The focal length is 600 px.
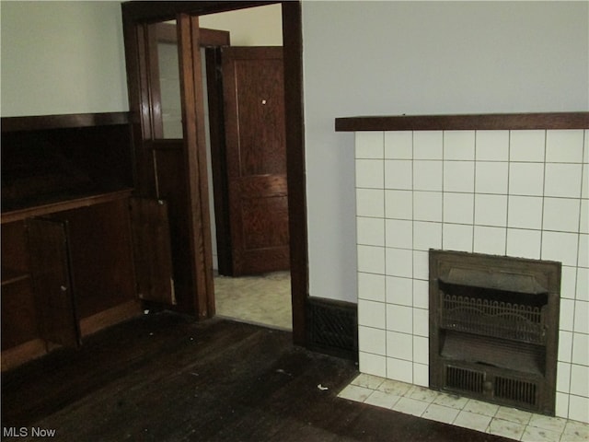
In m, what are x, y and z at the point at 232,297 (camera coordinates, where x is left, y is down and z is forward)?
(0.44, 0.54, 4.23)

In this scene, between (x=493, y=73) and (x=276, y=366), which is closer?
(x=493, y=73)

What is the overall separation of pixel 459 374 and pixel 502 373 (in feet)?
0.64

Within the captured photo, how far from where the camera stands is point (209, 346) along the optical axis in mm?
3387

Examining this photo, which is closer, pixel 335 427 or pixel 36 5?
pixel 335 427

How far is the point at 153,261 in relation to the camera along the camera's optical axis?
3.82m

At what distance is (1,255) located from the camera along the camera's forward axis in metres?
3.18

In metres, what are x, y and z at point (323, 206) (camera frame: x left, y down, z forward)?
(-0.15, -0.07, 3.12)

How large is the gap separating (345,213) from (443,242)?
584 mm

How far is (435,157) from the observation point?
259 cm

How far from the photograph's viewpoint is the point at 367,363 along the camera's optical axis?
2967mm

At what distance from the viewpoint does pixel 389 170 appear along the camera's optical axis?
2.72 m

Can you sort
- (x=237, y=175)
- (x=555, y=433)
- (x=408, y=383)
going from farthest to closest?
(x=237, y=175) > (x=408, y=383) > (x=555, y=433)

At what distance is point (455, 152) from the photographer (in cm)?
254

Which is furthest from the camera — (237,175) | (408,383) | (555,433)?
(237,175)

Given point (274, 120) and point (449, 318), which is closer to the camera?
point (449, 318)

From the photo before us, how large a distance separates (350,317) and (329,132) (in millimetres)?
960

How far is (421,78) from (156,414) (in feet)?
6.29

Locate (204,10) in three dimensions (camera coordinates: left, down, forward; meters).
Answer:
(0.51, -1.19, 3.40)

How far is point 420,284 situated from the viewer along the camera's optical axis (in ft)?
9.00

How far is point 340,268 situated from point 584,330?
3.94 ft

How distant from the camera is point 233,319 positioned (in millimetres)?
3793

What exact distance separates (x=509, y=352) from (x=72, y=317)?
2.16 metres
